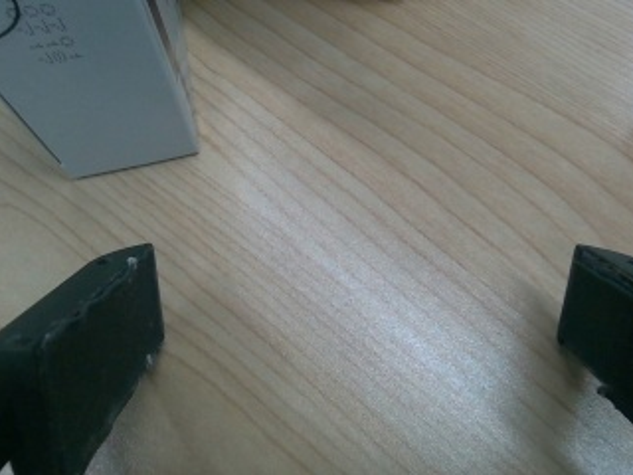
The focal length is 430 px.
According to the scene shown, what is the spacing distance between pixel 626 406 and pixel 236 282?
0.08 meters

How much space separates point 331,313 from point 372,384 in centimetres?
1.8

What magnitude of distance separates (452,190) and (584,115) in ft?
0.17

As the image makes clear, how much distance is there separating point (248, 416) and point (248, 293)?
0.091 feet

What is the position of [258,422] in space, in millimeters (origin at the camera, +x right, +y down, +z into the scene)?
(-12, 39, 91)

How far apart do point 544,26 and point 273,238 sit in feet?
0.39

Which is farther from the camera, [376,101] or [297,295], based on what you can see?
[376,101]

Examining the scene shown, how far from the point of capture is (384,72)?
0.448ft

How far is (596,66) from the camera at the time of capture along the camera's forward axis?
0.14 metres

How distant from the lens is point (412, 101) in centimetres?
13.1

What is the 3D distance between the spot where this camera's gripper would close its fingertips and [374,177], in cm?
2.5

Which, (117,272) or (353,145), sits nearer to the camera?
(117,272)

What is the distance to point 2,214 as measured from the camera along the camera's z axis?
0.381 feet

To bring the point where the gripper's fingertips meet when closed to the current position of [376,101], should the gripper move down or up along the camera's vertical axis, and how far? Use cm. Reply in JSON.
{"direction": "up", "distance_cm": 4.8}

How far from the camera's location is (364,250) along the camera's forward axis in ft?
0.36

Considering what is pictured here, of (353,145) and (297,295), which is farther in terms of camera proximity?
(353,145)

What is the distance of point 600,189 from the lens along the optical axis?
11.6 centimetres

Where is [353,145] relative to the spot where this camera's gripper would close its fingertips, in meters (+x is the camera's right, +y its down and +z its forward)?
(0.000, -0.033, 0.012)

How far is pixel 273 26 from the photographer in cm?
14.8

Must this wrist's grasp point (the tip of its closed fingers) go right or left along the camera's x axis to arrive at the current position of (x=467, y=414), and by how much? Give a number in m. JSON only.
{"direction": "right", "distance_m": 0.022}

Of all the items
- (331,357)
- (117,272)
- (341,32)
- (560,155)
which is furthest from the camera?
(341,32)

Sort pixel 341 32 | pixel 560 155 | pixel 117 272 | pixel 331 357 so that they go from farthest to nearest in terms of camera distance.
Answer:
pixel 341 32
pixel 560 155
pixel 331 357
pixel 117 272

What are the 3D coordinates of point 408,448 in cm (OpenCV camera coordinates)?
(1.9, 4.4, 8.8)

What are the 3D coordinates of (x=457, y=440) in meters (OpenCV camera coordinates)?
(0.029, 0.042, 0.089)

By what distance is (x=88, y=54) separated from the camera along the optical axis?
0.09 meters

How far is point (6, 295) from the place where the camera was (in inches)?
4.15

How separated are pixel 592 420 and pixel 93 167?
0.14 metres
